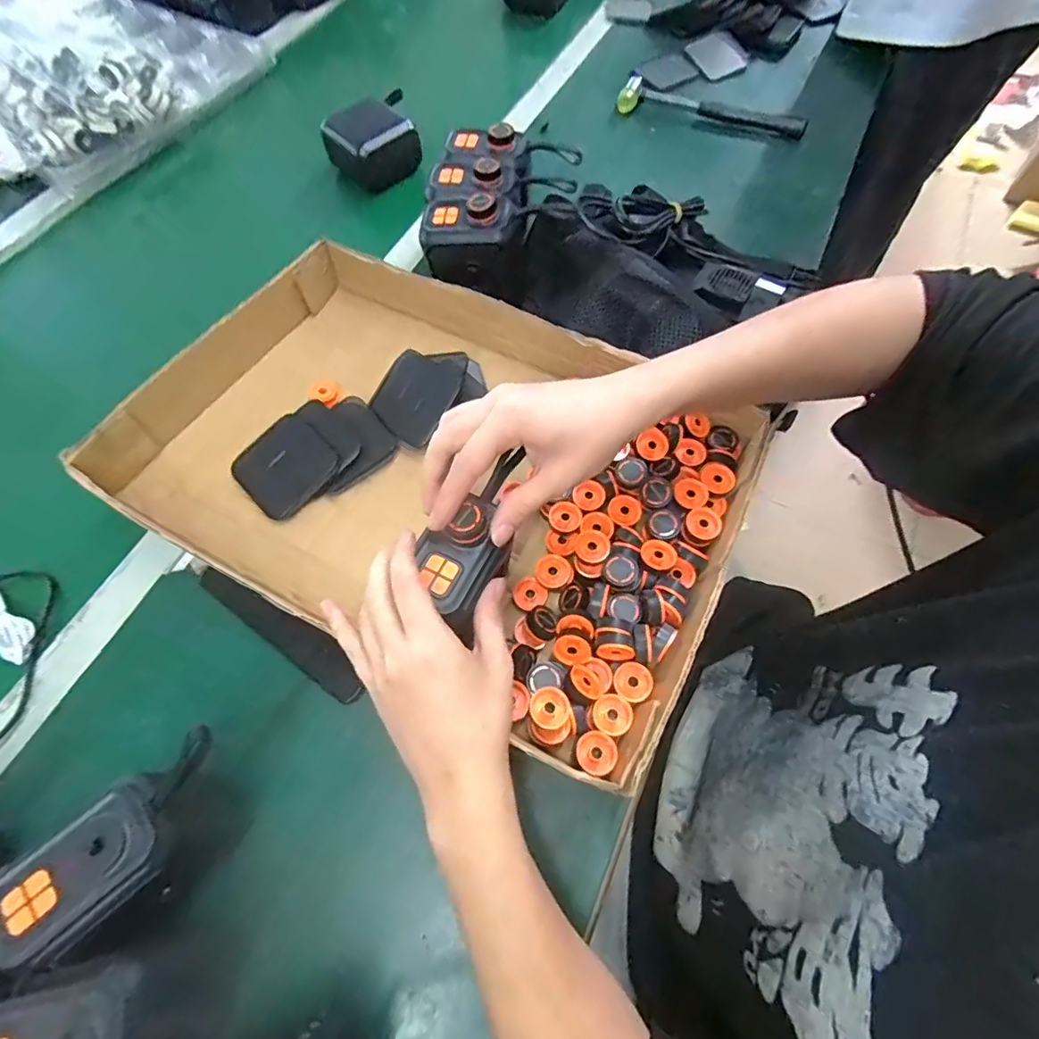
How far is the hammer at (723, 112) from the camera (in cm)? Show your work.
Edges: (620, 90), (800, 139)
Real size across the line of sight: about 24.0 cm
Size in the image = sqrt((800 - 620)^2 + (139 - 90)^2) = 187 px
Focal length: about 520 px
Depth = focal length * real size / size in the image = 520 * 24.0 / 187 = 66.7 cm
